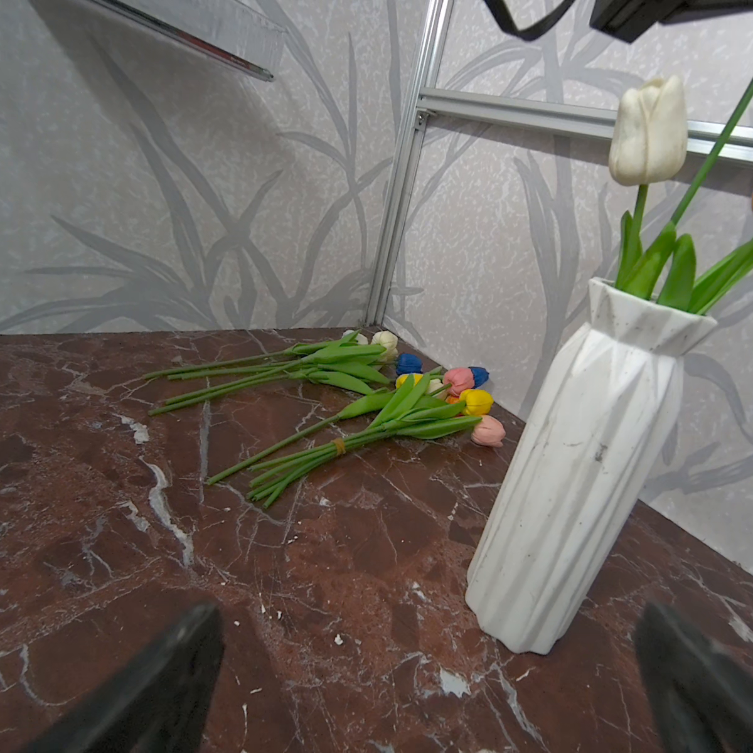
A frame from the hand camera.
Counting everything to the gripper's right as seen by the camera, is the white ribbed vase one of the things counted?
=> Yes.
Which edge of the image, left or right, is the gripper closer to than the white ribbed vase is?
=> Left.
